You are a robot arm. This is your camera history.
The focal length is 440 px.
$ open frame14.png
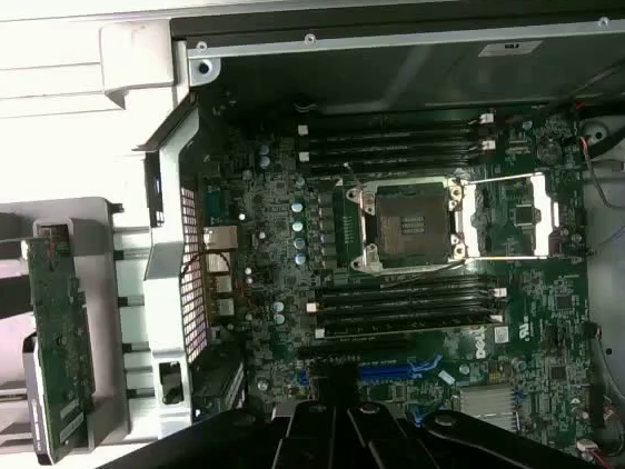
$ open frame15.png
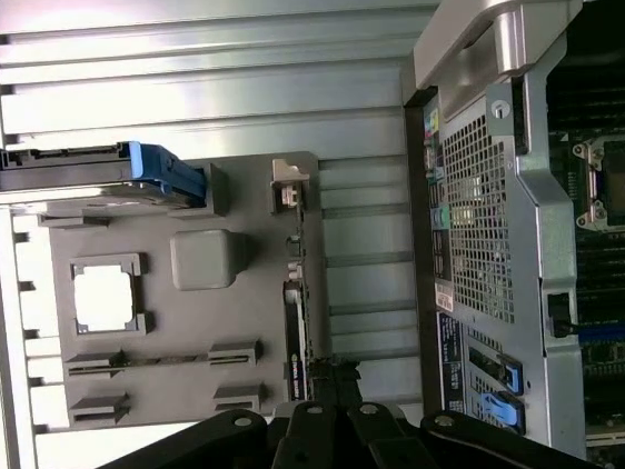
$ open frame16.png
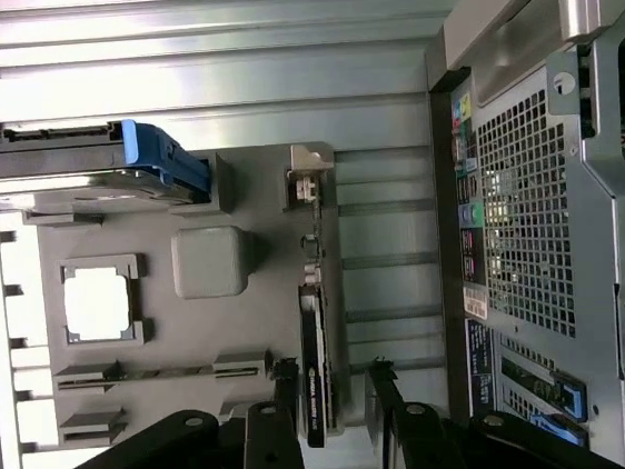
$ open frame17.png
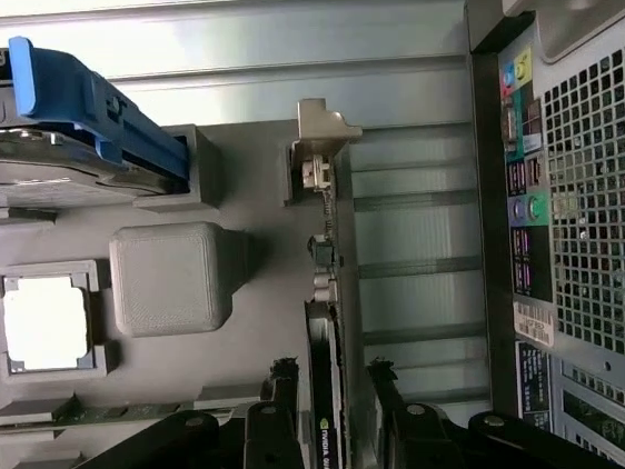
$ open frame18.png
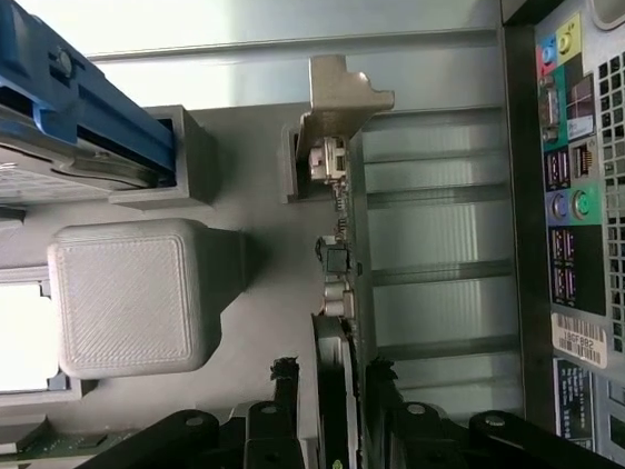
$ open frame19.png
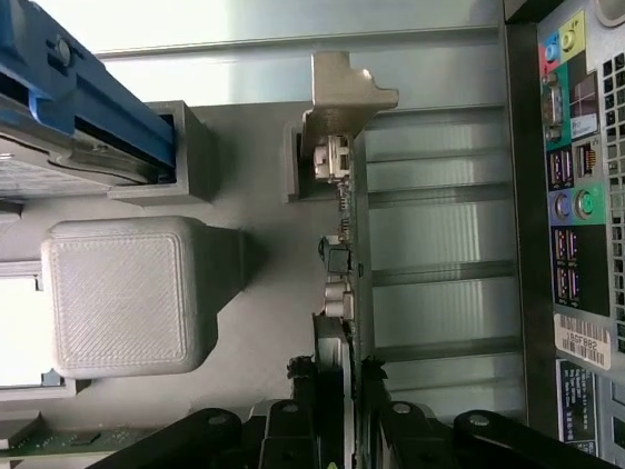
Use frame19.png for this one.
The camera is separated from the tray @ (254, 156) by 218 mm.
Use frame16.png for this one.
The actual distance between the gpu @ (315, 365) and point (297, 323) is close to 75 mm.
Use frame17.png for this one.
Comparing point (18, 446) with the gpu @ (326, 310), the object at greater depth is point (18, 446).
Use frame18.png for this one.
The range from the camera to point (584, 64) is 178 mm.
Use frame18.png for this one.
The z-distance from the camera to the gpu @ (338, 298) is 150 mm.
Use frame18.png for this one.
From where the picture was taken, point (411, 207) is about 226 mm away.
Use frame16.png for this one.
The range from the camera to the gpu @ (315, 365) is 246 mm.
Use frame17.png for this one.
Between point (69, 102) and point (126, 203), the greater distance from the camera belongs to point (126, 203).
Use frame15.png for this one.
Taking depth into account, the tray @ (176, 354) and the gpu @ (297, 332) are 128 mm apart.
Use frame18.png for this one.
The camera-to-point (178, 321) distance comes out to 79 mm.
